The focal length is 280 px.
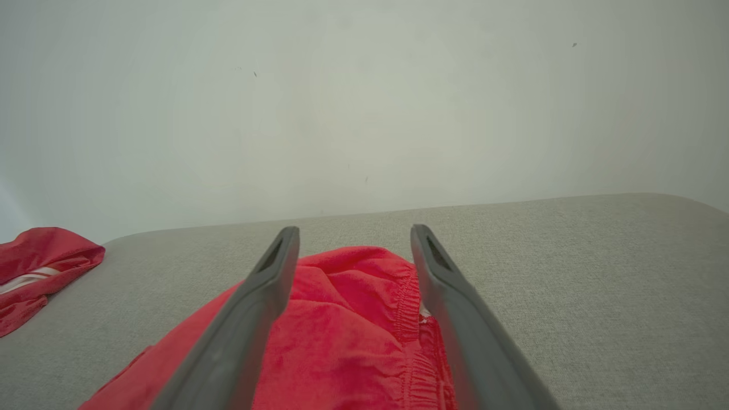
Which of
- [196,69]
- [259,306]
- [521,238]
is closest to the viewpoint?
[259,306]

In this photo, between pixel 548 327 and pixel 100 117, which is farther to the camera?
pixel 100 117

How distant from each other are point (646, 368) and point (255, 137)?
2.188 feet

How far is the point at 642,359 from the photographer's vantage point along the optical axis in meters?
0.178

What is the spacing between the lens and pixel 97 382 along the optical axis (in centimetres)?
22.7

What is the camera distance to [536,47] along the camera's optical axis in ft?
1.496

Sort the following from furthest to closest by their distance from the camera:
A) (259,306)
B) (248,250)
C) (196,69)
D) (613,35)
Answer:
(196,69)
(613,35)
(248,250)
(259,306)

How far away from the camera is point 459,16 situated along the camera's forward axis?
1.490ft

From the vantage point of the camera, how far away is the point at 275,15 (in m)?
0.493

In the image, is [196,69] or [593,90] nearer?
[593,90]

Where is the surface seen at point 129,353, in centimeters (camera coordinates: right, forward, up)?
(-21.9, 24.8, -11.9)

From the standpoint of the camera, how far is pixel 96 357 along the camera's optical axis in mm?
252

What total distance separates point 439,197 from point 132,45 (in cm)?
71.6

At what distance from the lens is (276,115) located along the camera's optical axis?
0.573m

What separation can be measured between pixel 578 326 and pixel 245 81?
0.644 metres

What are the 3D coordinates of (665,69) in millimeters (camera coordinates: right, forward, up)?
(500, 436, 261)

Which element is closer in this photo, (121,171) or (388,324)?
(388,324)

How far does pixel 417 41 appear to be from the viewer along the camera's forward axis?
1.569 ft

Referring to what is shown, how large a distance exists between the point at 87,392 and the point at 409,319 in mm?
276

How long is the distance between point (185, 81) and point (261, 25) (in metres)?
0.209

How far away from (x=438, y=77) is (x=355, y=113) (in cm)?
16.6

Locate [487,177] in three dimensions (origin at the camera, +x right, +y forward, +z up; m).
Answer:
(0.246, 0.564, 0.098)

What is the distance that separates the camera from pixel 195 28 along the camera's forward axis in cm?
52.3
